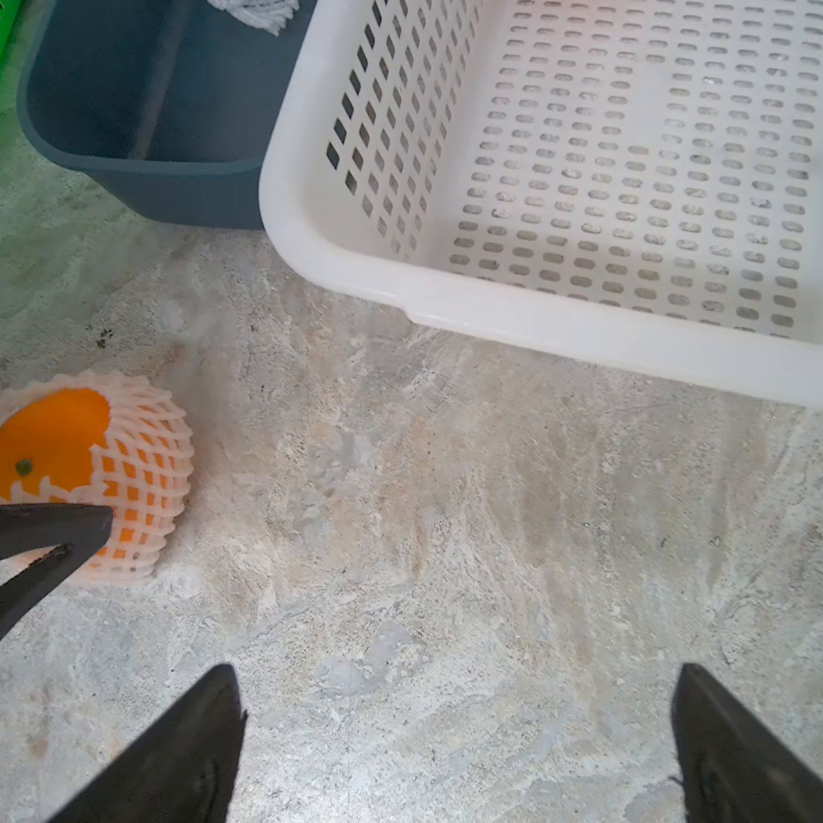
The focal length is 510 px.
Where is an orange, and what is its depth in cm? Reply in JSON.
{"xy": [48, 435], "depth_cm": 22.1}
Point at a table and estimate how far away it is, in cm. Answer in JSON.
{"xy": [453, 504], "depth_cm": 24.6}
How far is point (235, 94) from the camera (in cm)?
31.9
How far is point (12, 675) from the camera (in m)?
0.250
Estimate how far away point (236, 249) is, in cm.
29.5
